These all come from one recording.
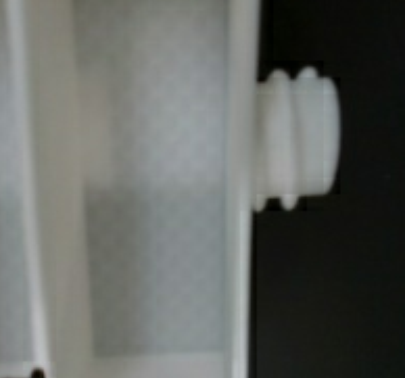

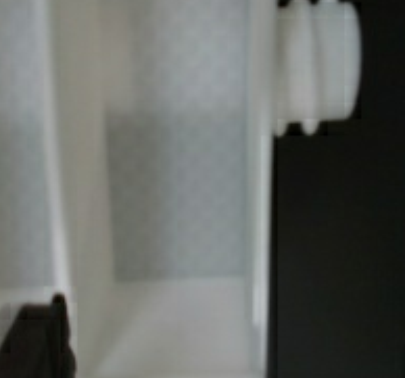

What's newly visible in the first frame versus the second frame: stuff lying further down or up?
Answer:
up
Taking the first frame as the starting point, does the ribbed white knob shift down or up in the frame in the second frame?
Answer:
up
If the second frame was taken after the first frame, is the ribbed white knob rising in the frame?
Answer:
yes
